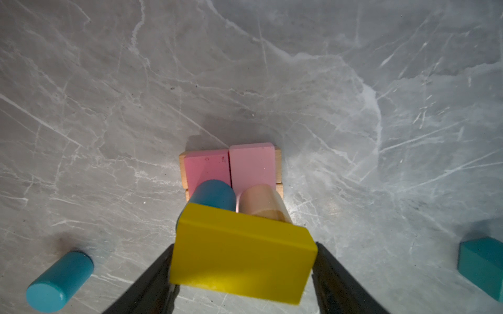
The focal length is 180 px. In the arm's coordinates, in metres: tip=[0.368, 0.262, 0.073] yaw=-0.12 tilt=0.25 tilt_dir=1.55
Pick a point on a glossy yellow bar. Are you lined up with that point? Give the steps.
Glossy yellow bar: at (242, 252)
Going straight down, the gripper lands at: (243, 252)
Error right in the image ≈ 0.000 m
Error up in the image ≈ 0.015 m
Image right, in the arm's axes = (cos(yaw), sin(yaw)) = (cos(-0.12), sin(-0.12)) = (0.993, -0.120)
Image up, in the arm's axes = (-sin(yaw), cos(yaw)) = (0.120, 0.993)
Move = error right · image right + error up · image up = 0.000 · (0.993, -0.120) + 0.015 · (0.120, 0.993) = (0.002, 0.015) m
New position = tip + move = (0.368, 0.262) + (0.002, 0.015) = (0.370, 0.277) m
Distance to move = √(0.002² + 0.015²) = 0.015 m
Lined up (within 0.02 m)? 0.015 < 0.02, so yes
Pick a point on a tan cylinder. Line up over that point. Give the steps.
Tan cylinder: at (261, 201)
Going straight down, the gripper lands at: (243, 252)
Error right in the image ≈ 0.010 m
Error up in the image ≈ 0.025 m
Image right, in the arm's axes = (cos(yaw), sin(yaw)) = (cos(-0.12), sin(-0.12)) = (0.993, -0.120)
Image up, in the arm's axes = (-sin(yaw), cos(yaw)) = (0.120, 0.993)
Move = error right · image right + error up · image up = 0.010 · (0.993, -0.120) + 0.025 · (0.120, 0.993) = (0.013, 0.024) m
New position = tip + move = (0.368, 0.262) + (0.013, 0.024) = (0.381, 0.286) m
Distance to move = √(0.013² + 0.024²) = 0.027 m
Lined up before the move (within 0.02 m)? 0.027 ≥ 0.02, so no
